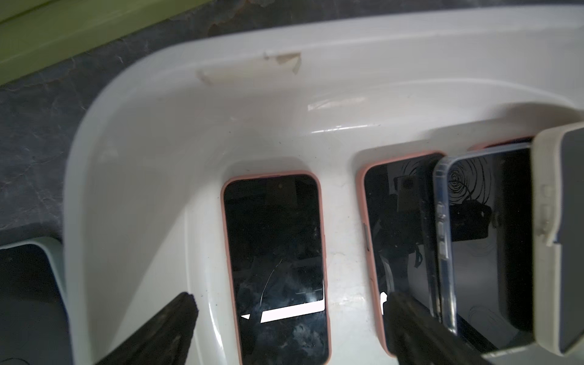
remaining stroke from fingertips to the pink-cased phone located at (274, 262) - 52 millimeters.
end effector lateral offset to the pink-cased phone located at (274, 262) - 12 millimeters left.
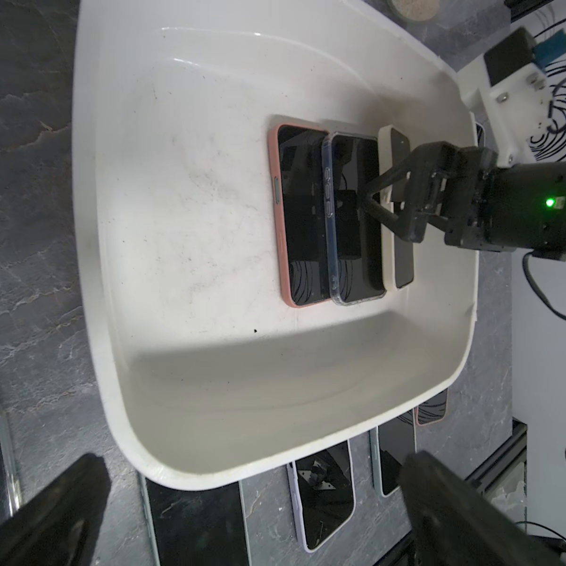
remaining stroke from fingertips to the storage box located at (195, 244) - 163 millimeters.
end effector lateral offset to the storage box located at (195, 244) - 44 millimeters left.
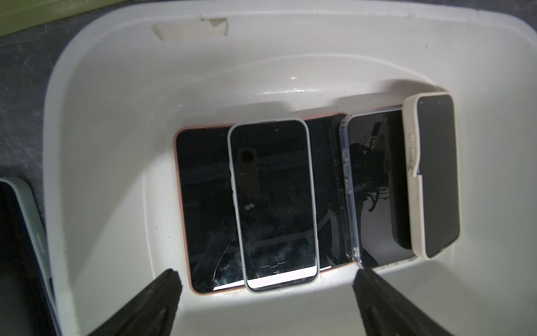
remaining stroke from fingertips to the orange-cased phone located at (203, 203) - 74 millimeters.
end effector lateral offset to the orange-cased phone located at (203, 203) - 56 millimeters left.
